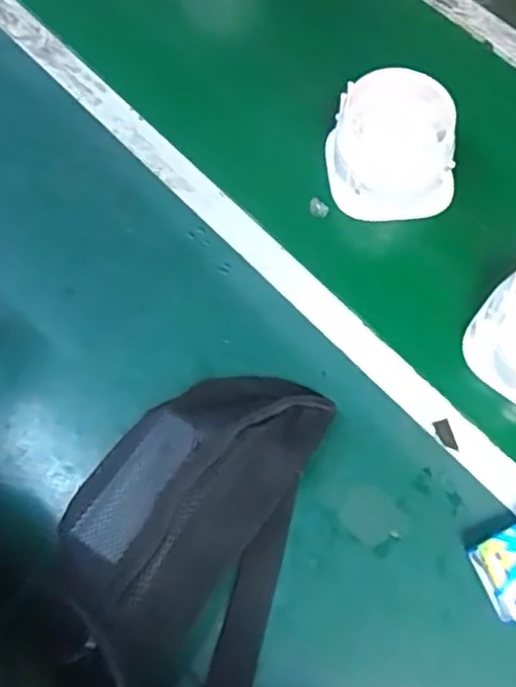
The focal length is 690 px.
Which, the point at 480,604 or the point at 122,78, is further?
the point at 122,78

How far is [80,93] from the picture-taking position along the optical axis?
789mm

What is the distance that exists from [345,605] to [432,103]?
489mm

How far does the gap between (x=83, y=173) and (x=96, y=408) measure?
25.7 centimetres

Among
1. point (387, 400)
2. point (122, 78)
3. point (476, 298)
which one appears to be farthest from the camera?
point (122, 78)

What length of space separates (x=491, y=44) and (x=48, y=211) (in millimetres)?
570

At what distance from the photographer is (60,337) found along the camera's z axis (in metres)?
0.69

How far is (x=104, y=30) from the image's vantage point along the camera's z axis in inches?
33.05

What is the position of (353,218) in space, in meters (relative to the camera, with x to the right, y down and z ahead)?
(0.110, -0.144, 0.771)

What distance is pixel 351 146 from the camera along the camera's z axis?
2.307 ft

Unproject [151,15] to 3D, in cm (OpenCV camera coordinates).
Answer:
(-13.0, -40.8, 85.1)

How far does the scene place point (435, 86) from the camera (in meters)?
0.68

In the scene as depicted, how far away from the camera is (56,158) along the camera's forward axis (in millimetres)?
751

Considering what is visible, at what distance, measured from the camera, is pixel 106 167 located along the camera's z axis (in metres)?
0.75

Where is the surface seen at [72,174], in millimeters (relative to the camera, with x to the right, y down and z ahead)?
(-191, -179, 746)

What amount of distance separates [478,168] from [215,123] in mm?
311

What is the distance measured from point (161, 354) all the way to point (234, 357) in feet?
0.22

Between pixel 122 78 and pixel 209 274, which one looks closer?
pixel 209 274

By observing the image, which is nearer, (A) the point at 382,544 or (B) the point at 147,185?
(A) the point at 382,544

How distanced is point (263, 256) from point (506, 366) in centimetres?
26.6

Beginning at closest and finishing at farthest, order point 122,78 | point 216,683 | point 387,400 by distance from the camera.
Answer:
point 216,683 → point 387,400 → point 122,78

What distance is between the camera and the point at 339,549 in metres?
0.60

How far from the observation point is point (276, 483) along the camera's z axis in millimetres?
547
